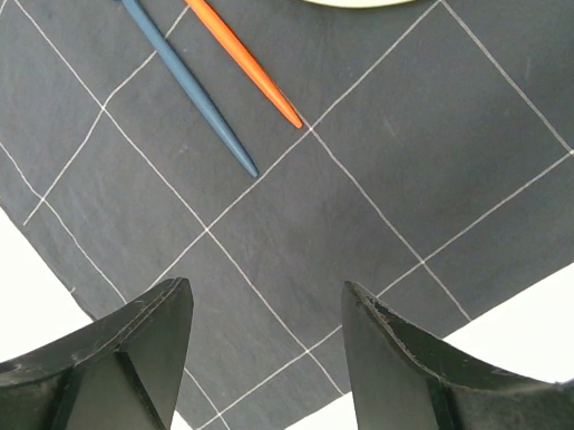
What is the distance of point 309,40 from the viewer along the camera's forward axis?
0.762ft

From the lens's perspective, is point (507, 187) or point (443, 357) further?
point (507, 187)

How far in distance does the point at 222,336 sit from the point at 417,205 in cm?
14.7

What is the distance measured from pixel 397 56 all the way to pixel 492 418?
205mm

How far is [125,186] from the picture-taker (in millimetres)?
279

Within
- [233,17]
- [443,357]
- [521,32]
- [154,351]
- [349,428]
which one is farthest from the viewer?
[349,428]

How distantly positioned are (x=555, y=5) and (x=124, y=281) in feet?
0.93

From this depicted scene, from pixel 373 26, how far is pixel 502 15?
5.8cm

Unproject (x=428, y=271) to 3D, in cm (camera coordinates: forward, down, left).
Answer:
(23.5, 3.0, -7.6)

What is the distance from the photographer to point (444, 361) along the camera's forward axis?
77mm

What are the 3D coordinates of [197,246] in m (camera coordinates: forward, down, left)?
(0.271, 0.020, 0.056)

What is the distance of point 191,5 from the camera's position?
0.24 m

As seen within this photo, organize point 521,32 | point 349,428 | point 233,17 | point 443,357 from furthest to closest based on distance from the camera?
point 349,428, point 233,17, point 521,32, point 443,357

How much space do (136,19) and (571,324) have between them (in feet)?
0.94

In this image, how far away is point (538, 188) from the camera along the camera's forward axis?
0.699ft

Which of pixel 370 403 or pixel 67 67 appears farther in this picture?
pixel 67 67

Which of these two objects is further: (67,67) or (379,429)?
(67,67)

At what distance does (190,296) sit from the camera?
14.2cm

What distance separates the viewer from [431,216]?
9.04 inches

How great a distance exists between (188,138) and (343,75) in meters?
0.10

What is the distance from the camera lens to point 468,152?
0.719 feet

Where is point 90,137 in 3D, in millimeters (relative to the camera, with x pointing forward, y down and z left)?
(280, -50, 126)

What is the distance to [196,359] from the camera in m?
0.29
